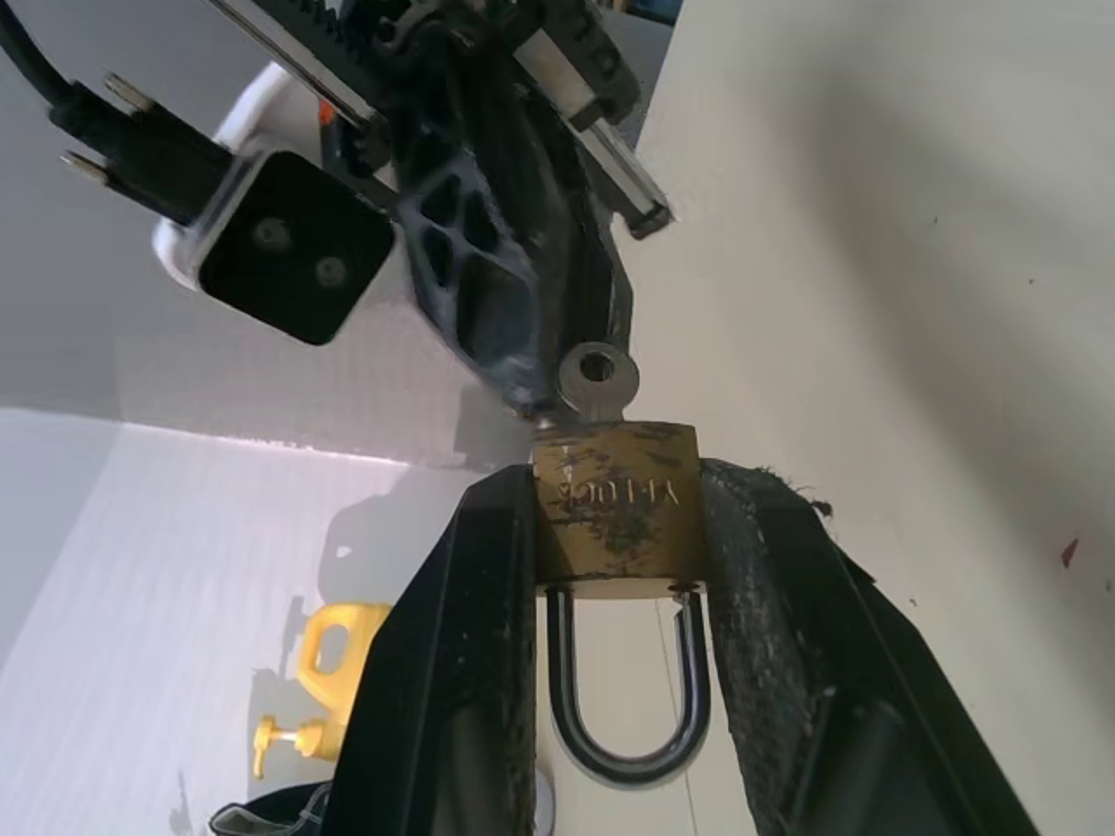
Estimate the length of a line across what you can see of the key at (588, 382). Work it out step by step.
True size ≈ 1.2 cm
Opposite edges: (560, 382), (638, 382)
Apparent size = 638 - 560 = 78 px
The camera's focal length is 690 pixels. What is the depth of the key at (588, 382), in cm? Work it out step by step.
Distance from the camera = focal length · true size / apparent size = 690 · 1.2 / 78 = 10.6 cm
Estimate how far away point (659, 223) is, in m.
0.145
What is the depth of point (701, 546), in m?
0.091
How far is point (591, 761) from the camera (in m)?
0.084
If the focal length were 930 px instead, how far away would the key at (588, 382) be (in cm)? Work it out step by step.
Distance from the camera = focal length · true size / apparent size = 930 · 1.2 / 78 = 14.3 cm
